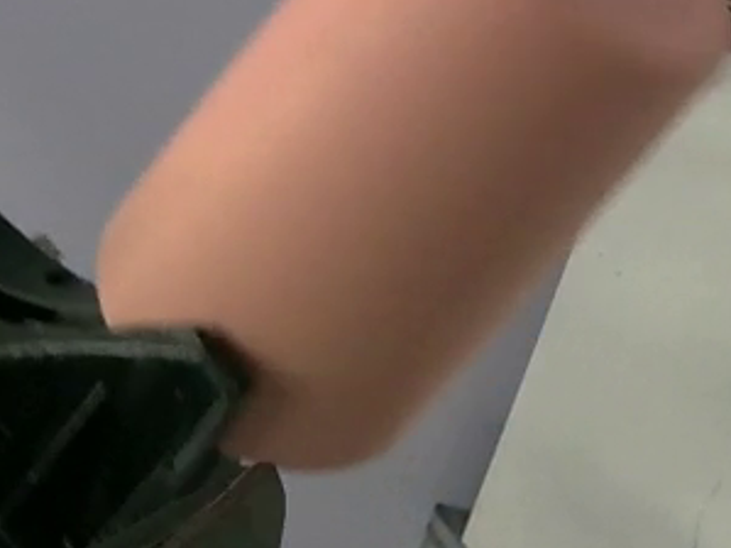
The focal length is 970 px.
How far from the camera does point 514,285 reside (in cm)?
18.3

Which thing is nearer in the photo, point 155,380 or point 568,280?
point 155,380

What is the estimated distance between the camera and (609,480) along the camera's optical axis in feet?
1.798

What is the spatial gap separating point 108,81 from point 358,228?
52.6cm

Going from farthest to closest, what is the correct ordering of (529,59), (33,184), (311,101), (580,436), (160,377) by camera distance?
1. (33,184)
2. (580,436)
3. (160,377)
4. (311,101)
5. (529,59)

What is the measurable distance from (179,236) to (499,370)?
1.877ft

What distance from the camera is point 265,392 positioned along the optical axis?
198 millimetres

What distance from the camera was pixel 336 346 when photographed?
0.187m

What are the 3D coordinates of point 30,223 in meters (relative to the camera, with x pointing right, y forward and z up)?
(-0.210, 0.668, 0.030)

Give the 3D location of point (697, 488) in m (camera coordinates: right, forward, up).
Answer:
(0.169, 0.467, -0.109)

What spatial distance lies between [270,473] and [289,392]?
48mm

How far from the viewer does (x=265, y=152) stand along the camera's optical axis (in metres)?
0.180

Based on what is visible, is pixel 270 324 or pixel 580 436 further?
pixel 580 436

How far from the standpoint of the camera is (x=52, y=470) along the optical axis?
0.229m

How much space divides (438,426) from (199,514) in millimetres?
639

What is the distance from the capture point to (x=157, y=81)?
66.7 cm

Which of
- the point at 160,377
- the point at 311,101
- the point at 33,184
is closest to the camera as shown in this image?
the point at 311,101

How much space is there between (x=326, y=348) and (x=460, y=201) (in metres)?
0.042

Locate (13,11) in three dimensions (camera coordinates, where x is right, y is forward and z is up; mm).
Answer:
(-210, 645, 158)

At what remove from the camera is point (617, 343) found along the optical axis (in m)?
0.593

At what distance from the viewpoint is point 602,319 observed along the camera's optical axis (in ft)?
2.035

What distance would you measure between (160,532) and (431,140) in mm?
77

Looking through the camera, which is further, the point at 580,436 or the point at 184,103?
the point at 184,103
